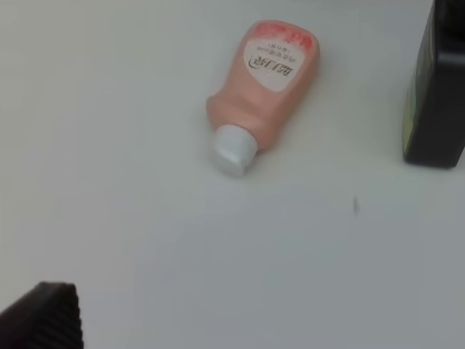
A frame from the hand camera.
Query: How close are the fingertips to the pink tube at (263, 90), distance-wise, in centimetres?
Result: 31.0 cm.
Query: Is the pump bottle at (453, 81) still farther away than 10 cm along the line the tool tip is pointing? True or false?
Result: True.
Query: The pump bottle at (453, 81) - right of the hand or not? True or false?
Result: True.
